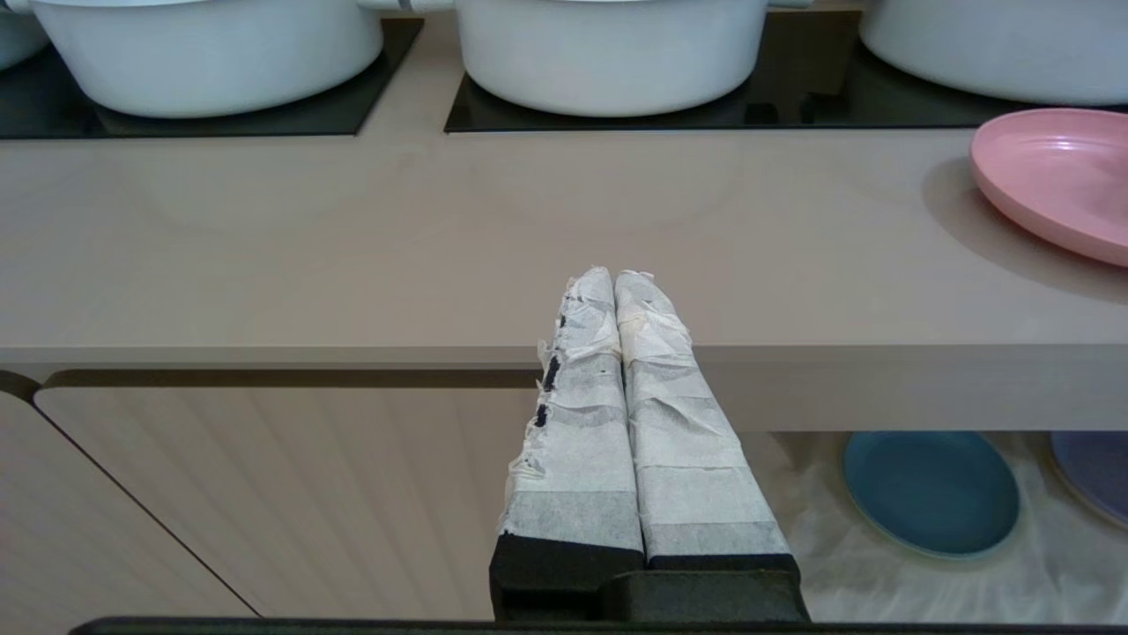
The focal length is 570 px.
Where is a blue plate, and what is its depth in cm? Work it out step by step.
Position in the image: (931, 493)
Edges: (850, 495), (1019, 495)
Span in the image = 1019 − 850 = 169 px
Physical span ≈ 18.8 cm
Depth = focal length × physical span / span in the image = 570 × 18.8 / 169 = 63.4 cm
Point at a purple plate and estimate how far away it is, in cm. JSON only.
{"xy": [1096, 467], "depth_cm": 63.7}
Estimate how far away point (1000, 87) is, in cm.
46.8
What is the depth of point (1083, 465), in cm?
63.7
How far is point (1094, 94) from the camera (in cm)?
45.4
